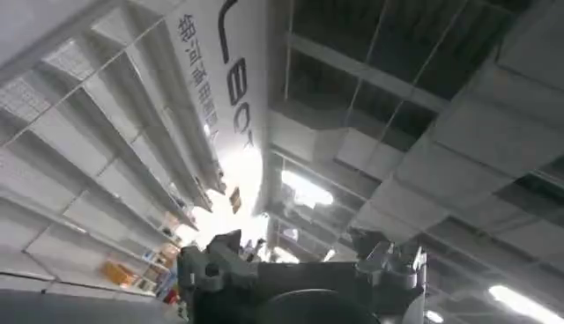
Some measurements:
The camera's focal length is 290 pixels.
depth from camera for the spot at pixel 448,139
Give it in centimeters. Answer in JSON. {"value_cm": 324.0}
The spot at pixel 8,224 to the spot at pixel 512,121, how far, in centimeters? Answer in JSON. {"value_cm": 398.2}
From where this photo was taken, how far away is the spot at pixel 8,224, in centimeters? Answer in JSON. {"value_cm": 175.6}
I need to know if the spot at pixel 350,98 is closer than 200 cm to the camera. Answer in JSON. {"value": false}
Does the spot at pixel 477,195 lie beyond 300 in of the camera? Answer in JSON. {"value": false}
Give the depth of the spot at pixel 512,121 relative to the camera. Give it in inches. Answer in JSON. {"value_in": 105.7}
